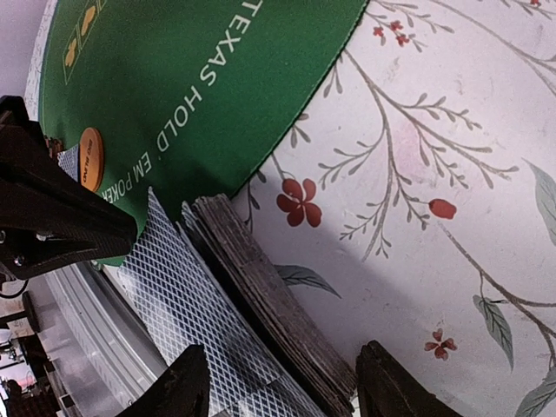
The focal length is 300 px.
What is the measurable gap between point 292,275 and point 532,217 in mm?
84

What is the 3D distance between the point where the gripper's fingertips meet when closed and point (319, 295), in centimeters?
2.6

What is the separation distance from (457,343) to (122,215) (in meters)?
0.134

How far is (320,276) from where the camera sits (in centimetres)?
10.1

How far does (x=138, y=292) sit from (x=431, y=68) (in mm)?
139

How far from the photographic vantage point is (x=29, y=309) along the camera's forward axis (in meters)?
0.515

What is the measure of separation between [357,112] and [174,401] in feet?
0.326

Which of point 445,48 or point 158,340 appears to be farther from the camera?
point 158,340

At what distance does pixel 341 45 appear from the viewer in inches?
3.37

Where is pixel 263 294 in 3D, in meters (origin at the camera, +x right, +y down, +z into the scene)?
(-0.005, 0.027, 0.087)

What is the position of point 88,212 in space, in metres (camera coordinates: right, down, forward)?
(-0.077, 0.002, 0.103)

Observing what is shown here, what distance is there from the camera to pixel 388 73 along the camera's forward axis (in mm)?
81

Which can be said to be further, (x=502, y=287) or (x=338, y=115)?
(x=338, y=115)

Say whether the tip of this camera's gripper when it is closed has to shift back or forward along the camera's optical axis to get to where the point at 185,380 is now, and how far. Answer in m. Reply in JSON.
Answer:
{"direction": "back", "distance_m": 0.021}

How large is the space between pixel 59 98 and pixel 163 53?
0.208m

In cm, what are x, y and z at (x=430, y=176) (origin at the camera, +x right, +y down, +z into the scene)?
(4.4, -0.9, 7.8)

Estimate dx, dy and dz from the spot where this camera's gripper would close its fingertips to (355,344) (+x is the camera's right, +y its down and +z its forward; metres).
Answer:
(0.026, -0.003, 0.003)

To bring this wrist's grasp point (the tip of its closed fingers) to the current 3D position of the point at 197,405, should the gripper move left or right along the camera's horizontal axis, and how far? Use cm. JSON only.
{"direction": "left", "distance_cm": 2.8}

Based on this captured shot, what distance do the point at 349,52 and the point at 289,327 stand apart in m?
0.089

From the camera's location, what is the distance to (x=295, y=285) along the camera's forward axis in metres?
0.107

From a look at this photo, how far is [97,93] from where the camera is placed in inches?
7.15

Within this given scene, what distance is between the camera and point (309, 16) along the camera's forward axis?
0.295 feet

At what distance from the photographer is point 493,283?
2.75 inches

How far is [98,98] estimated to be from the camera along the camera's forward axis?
0.181m
